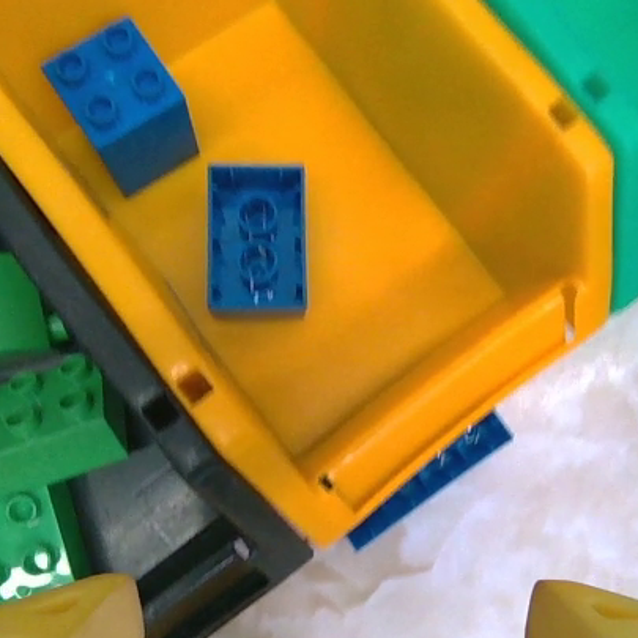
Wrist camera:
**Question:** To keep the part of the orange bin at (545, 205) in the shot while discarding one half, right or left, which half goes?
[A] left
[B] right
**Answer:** A

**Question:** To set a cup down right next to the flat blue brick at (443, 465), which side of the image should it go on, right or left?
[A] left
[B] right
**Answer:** B

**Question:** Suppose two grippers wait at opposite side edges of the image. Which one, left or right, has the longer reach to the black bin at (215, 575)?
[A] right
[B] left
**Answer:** A

